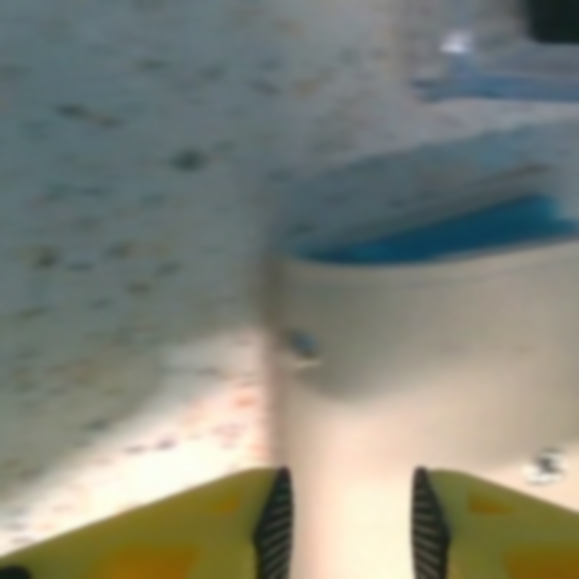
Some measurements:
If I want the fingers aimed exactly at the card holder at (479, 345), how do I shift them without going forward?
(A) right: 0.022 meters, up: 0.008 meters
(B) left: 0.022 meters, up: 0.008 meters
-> (A)
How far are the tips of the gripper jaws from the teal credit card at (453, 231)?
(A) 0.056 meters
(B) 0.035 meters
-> (A)
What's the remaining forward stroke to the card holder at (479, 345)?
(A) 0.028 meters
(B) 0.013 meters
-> (A)
